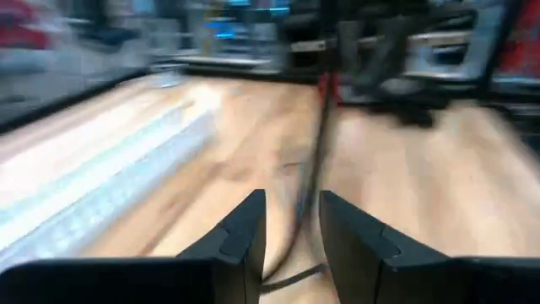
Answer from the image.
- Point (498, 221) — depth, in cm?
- ~26.0 centimeters
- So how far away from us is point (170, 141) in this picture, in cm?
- ~31.4 centimeters
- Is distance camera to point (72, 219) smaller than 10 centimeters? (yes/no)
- No
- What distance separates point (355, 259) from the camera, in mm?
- ~75 millimeters
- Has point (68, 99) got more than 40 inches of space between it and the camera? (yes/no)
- No
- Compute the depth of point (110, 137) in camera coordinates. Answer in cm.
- ~40.7 centimeters
